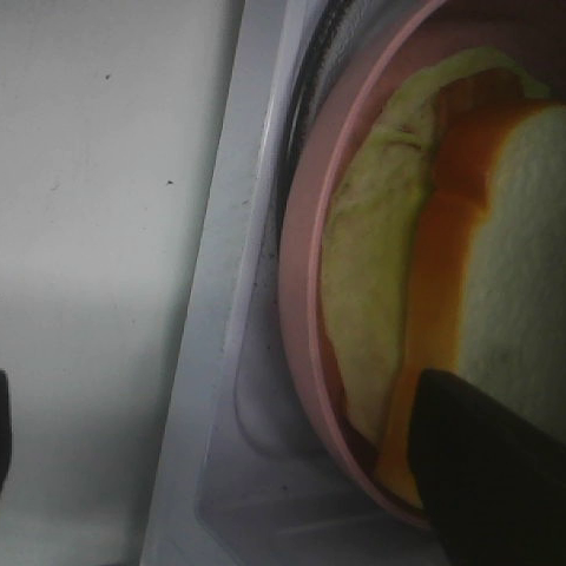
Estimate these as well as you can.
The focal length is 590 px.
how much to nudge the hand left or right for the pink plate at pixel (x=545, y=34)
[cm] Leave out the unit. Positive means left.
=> -12.5
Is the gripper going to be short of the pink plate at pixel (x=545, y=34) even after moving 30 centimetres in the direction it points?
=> No
